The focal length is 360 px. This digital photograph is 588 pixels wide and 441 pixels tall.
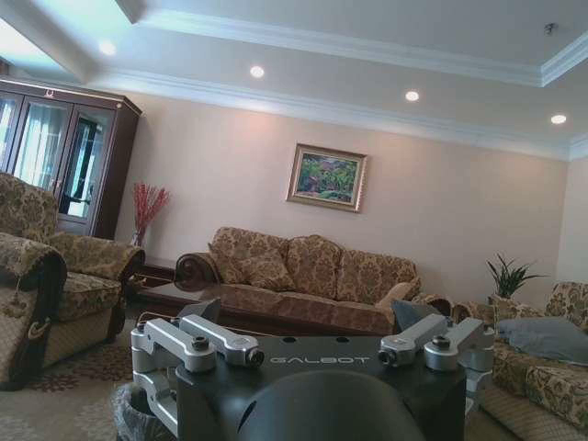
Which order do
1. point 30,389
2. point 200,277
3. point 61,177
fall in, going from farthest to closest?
point 61,177 > point 200,277 > point 30,389

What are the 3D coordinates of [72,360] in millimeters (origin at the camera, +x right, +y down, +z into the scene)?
(-1240, 785, 2031)

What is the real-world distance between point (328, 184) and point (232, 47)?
5.421 ft

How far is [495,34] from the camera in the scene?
262.6cm

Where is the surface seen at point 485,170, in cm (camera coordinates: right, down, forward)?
(215.1, -57.9, 393.2)

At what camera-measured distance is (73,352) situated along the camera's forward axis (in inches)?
78.82

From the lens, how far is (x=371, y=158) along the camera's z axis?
13.002 ft

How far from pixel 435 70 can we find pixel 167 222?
3.02 m

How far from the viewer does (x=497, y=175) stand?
3.92 m

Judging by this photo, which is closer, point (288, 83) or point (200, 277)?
point (200, 277)

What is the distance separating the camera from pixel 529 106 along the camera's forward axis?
3.34 metres

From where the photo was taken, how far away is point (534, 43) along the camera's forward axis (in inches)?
104.72

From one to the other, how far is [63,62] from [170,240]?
2.15 metres

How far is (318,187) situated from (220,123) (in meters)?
1.31

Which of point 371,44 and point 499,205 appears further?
point 499,205

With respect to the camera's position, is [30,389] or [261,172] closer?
[30,389]

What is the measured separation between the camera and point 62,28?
3356mm

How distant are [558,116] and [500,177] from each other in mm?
775

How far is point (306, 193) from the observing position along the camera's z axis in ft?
12.93

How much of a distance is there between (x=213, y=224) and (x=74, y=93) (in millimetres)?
1910

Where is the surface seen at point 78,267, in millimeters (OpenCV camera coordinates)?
(-1397, 297, 2364)

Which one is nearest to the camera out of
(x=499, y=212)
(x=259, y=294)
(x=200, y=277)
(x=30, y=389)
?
(x=30, y=389)

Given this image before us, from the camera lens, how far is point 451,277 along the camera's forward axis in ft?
12.54
